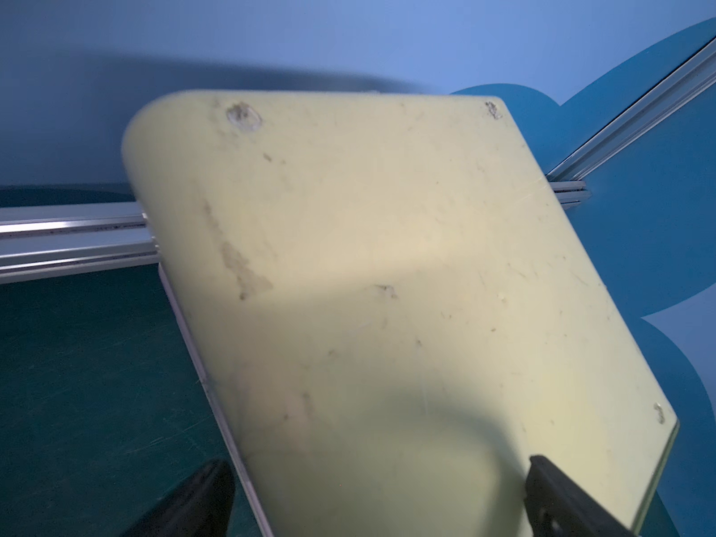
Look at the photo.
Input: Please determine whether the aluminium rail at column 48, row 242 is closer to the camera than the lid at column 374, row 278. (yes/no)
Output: no
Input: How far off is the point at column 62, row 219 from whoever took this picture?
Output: 8.1 inches
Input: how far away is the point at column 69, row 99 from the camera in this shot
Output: 7.5 inches
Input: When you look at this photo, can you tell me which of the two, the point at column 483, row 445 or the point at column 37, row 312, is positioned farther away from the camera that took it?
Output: the point at column 37, row 312
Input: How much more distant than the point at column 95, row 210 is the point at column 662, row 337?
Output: 9.7 inches
